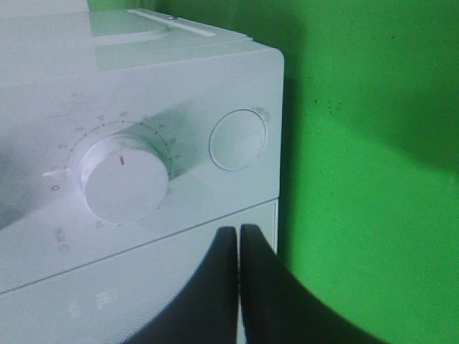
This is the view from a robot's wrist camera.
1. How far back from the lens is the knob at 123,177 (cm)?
15.4 cm
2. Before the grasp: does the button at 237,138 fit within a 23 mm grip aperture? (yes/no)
No
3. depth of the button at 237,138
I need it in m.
0.191 m
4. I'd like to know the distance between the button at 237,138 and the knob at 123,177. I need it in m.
0.064 m
